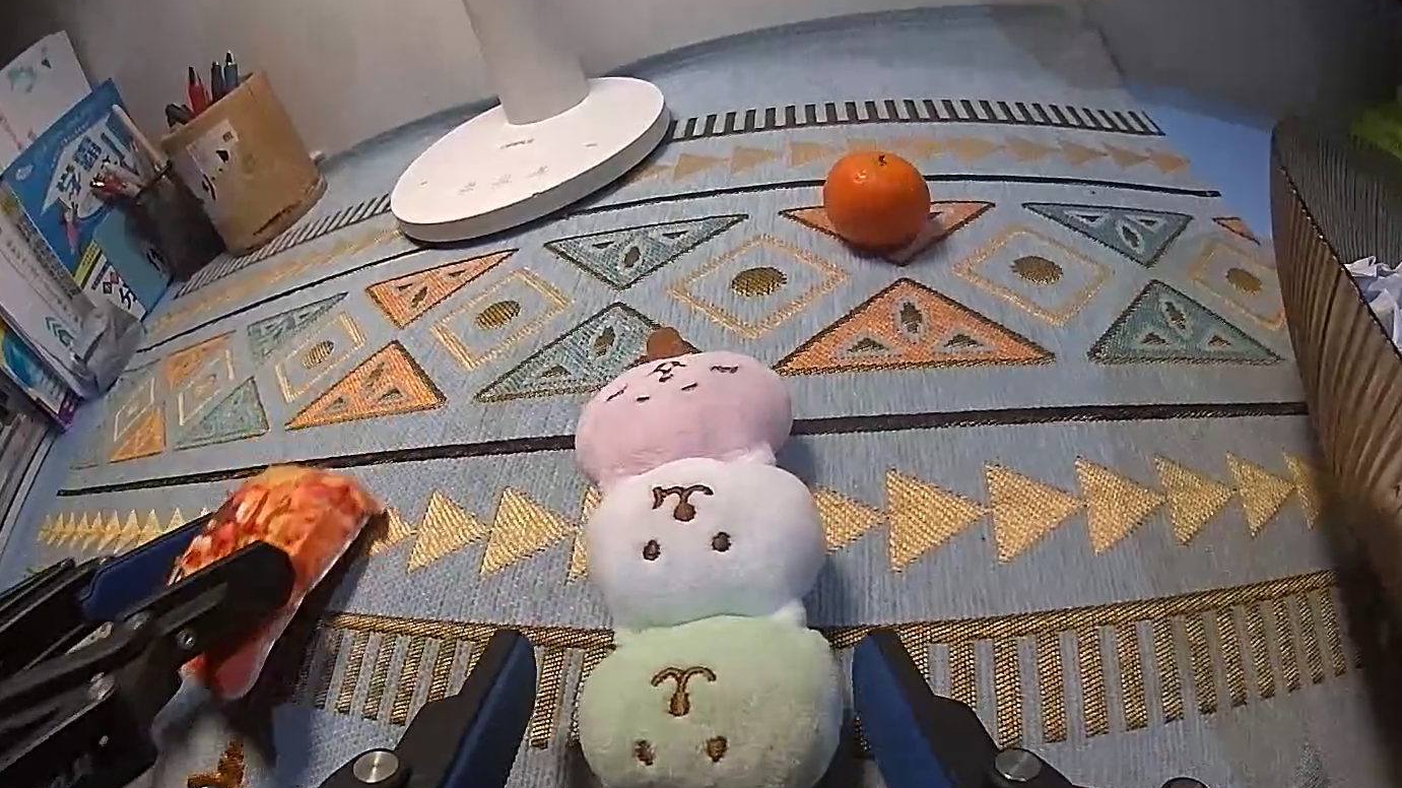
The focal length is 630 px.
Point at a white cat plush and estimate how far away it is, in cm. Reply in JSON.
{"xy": [695, 537], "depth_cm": 12.0}
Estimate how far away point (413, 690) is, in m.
0.149
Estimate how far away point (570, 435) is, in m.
0.187
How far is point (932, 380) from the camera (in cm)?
17.1
